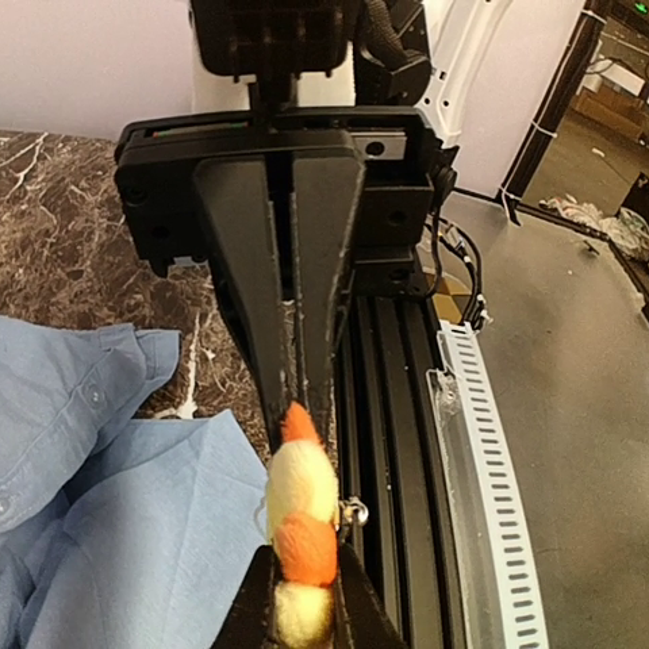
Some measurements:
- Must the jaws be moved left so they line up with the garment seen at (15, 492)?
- yes
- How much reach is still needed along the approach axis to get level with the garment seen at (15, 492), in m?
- The garment seen at (15, 492): 0.062 metres.
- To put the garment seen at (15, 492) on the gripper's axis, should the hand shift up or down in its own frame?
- Move down.
